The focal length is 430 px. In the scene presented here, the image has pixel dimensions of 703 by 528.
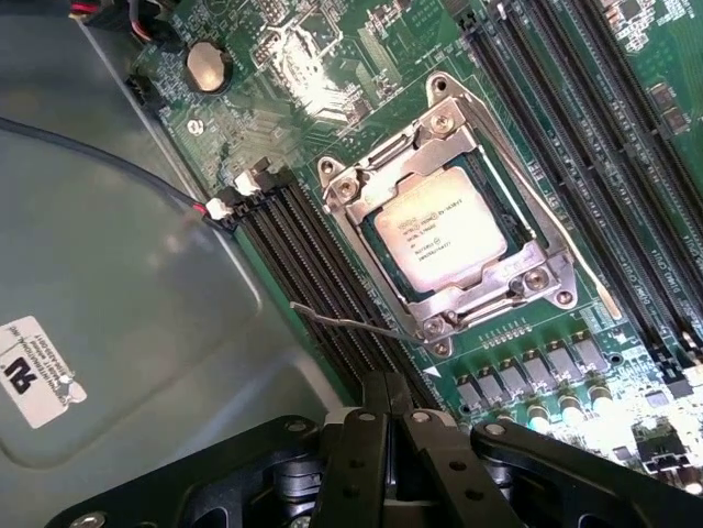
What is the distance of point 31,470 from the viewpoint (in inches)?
4.47

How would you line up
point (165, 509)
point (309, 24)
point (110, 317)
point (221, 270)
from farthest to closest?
point (221, 270), point (309, 24), point (110, 317), point (165, 509)

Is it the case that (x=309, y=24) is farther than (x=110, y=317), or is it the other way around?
(x=309, y=24)

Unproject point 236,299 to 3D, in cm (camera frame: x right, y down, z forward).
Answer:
(-5.4, 1.4, 20.4)

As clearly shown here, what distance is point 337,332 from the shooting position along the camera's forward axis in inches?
8.26

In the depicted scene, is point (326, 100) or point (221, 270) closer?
point (326, 100)

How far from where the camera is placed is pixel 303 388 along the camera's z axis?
21.5 centimetres

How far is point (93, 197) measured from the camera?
0.168m

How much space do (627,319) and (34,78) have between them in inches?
9.88

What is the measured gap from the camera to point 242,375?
18.7 cm

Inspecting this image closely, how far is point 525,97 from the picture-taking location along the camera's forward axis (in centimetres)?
15.2

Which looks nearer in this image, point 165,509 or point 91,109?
point 165,509

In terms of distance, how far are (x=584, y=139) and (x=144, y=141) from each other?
0.617 feet

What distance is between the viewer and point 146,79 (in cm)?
20.6

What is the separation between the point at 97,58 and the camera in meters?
0.202

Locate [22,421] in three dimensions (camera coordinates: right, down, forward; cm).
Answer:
(-9.0, 4.2, 11.7)

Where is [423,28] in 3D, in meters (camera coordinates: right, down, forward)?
(0.027, -0.089, 0.159)

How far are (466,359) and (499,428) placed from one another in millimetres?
90

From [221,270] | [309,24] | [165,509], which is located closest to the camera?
[165,509]

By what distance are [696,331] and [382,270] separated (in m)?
0.118

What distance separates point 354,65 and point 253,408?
0.148m

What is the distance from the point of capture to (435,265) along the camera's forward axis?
0.581 feet

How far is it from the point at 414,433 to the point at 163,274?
12.4cm
